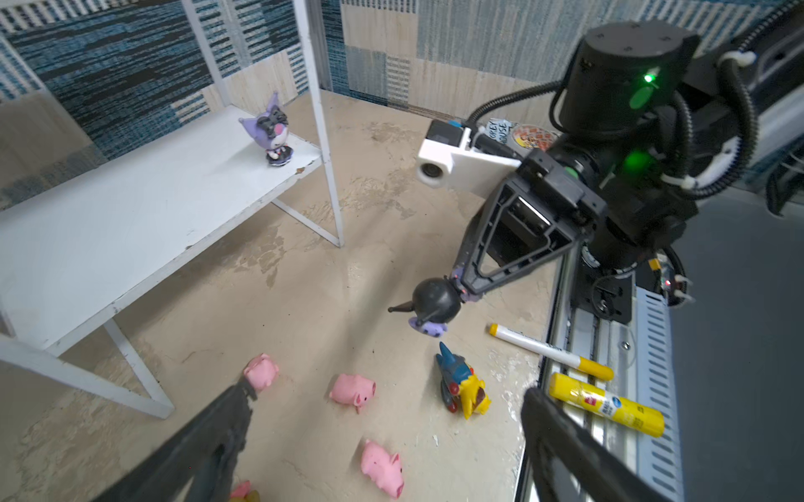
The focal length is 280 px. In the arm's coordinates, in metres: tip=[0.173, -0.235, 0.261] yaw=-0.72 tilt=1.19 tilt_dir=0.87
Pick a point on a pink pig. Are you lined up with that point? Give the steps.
Pink pig: pixel (381, 466)
Going straight down, the gripper lands at: (394, 472)
Offset right in the image ≈ -0.012 m
Offset up in the image ≈ 0.005 m
Image right, in the arm's axes = (cos(yaw), sin(yaw)) = (cos(-0.72), sin(-0.72)) = (0.752, -0.659)
Image up, in the arm's axes = (-sin(yaw), cos(yaw)) = (0.659, 0.752)
Move = offset right × image right + offset up × image up = -0.012 × (0.752, -0.659) + 0.005 × (0.659, 0.752) = (-0.006, 0.012) m
Goal = tip + move = (0.173, -0.235) + (-0.006, 0.012) = (0.167, -0.223) m
Length of the move = √((-0.006)² + 0.012²) = 0.013 m
Lined up (within 0.02 m)? 0.013 < 0.02, so yes
